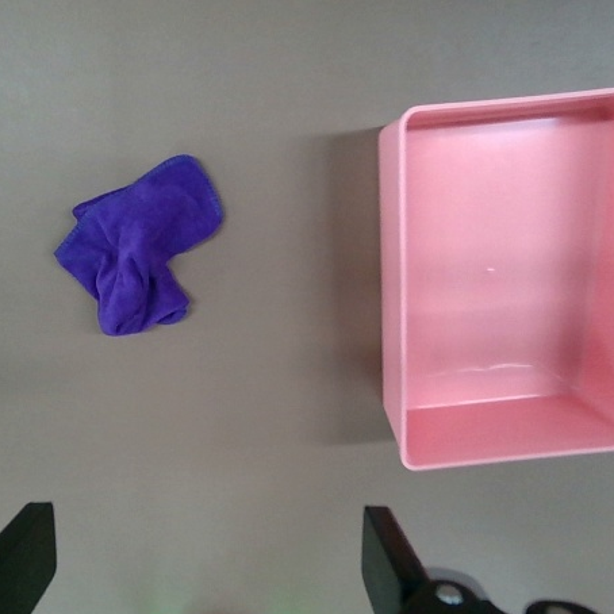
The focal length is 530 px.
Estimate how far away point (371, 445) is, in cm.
59.6
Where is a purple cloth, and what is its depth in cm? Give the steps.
Location: (139, 244)
Opposite edges: (83, 286), (223, 215)
Size in pixels = sqrt((223 - 83)^2 + (286 - 215)^2) = 157 px
Physical size ≈ 15.5 cm
Distance from the camera = focal length * physical size / size in pixels = 530 * 15.5 / 157 = 52.3 cm
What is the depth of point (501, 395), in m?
0.58
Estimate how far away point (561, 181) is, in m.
0.51
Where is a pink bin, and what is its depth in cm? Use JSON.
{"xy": [395, 311], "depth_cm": 47.3}
